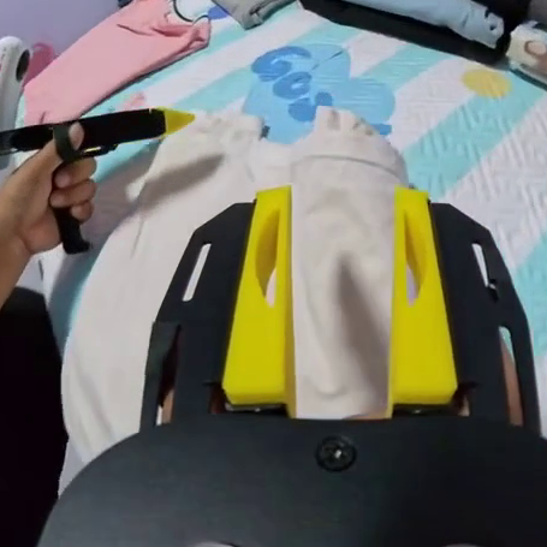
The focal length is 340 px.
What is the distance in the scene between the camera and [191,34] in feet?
1.33

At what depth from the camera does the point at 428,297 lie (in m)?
0.07

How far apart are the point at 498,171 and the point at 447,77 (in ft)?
0.43

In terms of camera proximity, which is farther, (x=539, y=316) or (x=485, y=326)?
(x=539, y=316)

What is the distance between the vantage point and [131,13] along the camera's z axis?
50.1 centimetres

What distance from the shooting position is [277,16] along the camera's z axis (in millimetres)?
403

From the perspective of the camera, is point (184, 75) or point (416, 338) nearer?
point (416, 338)

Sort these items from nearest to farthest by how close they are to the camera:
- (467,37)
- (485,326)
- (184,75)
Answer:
(485,326) < (467,37) < (184,75)

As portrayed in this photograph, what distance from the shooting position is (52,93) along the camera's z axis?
1.533 ft

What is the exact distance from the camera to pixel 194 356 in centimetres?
7.5

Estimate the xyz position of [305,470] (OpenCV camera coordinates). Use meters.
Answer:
(0.004, 0.032, 0.051)

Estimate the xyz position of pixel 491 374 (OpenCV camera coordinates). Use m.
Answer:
(0.043, 0.023, 0.060)

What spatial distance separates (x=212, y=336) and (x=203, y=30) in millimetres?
512

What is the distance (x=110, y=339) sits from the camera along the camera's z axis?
29.2cm

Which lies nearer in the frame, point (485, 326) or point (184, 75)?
point (485, 326)

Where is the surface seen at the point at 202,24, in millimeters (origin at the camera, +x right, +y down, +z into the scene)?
(-129, -370, 427)

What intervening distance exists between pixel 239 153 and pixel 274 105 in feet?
0.25

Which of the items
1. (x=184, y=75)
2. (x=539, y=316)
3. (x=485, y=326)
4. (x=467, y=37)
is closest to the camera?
(x=485, y=326)

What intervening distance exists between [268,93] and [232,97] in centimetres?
4.4

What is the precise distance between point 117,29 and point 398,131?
0.57 meters

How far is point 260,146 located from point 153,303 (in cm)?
17.0

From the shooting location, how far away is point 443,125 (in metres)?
0.26

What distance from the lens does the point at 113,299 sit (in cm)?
30.3
